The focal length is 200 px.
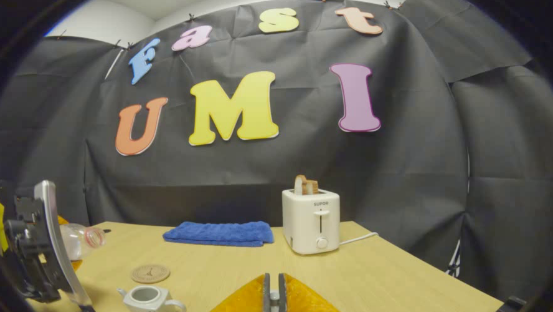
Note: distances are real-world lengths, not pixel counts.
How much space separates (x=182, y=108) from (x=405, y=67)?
0.977m

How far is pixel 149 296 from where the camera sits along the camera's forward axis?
16.2 cm

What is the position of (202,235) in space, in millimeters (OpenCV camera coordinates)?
(-246, 286, 569)

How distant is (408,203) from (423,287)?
44.9 cm

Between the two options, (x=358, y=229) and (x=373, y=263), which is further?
(x=358, y=229)

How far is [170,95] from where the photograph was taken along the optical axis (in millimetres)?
830

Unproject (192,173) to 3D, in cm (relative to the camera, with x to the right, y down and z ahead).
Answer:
(-33.1, 6.8, 73.3)

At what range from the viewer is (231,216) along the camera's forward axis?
0.707 meters

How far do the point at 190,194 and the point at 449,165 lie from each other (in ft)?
3.328

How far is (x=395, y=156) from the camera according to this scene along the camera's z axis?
62.0 cm

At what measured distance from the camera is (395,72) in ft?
2.103

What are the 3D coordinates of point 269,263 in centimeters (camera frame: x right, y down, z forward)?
(-1.6, 28.2, 40.3)

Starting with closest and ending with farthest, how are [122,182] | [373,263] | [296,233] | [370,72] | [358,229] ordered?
[373,263]
[296,233]
[358,229]
[370,72]
[122,182]

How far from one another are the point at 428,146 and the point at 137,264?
1000 millimetres

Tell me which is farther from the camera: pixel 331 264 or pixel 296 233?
pixel 296 233

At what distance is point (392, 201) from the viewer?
24.06 inches

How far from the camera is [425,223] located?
0.527 meters

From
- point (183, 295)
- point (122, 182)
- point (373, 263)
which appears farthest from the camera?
point (122, 182)

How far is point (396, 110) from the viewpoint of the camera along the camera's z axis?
0.627 metres

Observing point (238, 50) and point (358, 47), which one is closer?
point (358, 47)

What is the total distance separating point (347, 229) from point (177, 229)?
614 mm

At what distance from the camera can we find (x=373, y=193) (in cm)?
64.9

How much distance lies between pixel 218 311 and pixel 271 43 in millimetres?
1015
